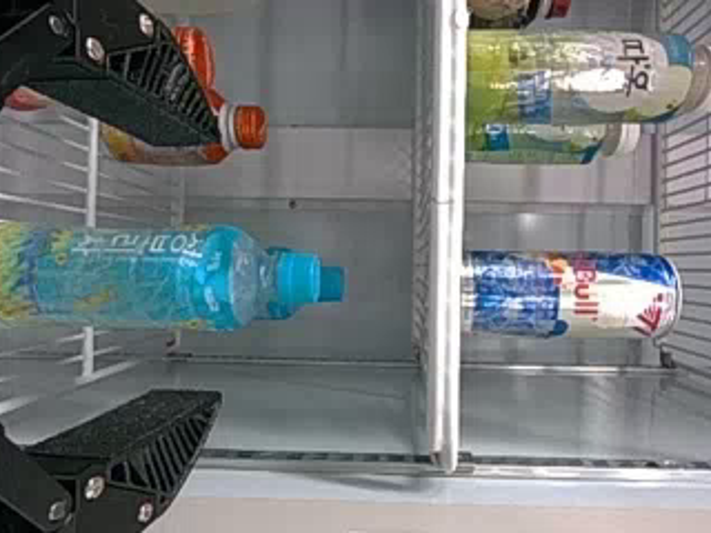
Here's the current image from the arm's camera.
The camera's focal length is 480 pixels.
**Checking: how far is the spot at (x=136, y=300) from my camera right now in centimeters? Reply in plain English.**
Maybe 28.1cm.

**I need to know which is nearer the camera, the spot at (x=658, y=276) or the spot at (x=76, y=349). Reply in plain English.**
It's the spot at (x=658, y=276).

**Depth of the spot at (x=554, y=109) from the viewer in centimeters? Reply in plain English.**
About 28.7cm from the camera.

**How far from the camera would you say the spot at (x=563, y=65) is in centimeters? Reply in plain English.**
I'd estimate 27.4cm.

